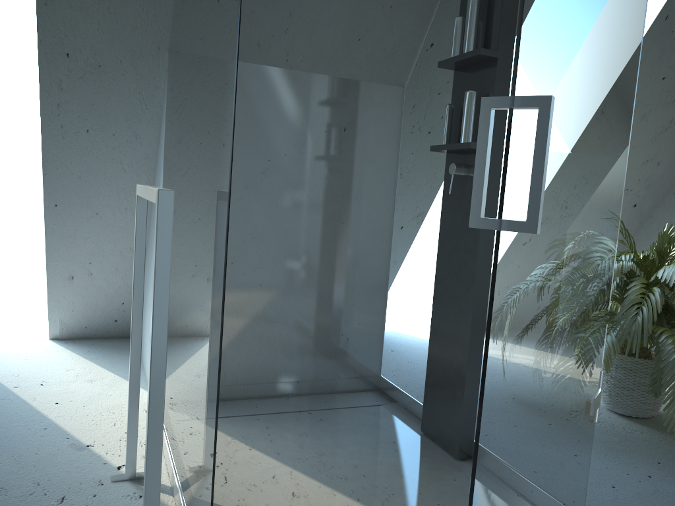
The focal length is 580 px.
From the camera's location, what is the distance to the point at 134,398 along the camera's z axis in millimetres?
1688

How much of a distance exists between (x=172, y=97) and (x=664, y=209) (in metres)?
3.07

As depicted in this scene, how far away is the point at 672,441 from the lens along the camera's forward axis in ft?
7.62

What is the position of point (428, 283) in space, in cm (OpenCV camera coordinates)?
(36, 12, 234)

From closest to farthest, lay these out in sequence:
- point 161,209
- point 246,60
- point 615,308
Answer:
point 161,209 → point 246,60 → point 615,308

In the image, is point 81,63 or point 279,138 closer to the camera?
point 81,63

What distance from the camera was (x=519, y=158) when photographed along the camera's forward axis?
68cm

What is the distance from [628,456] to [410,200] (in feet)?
4.20

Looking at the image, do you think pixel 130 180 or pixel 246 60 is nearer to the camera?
pixel 246 60

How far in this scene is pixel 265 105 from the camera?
7.70 ft

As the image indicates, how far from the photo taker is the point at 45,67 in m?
2.11

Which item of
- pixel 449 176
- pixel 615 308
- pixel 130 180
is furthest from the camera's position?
pixel 615 308

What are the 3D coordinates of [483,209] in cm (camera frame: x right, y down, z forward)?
(17, -5, 68)

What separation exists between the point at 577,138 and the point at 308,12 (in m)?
1.56

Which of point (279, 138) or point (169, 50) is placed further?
point (279, 138)

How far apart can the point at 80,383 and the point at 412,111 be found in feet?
5.99

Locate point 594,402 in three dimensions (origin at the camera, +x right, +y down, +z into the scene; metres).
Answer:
(0.64, 0.37, 1.46)

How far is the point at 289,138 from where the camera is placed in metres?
2.40

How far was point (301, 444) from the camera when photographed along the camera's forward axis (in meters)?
2.06

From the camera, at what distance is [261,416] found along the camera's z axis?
2.29 meters

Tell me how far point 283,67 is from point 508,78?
92 centimetres

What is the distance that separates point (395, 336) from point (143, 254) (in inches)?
50.3

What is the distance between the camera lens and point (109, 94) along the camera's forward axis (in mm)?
2245
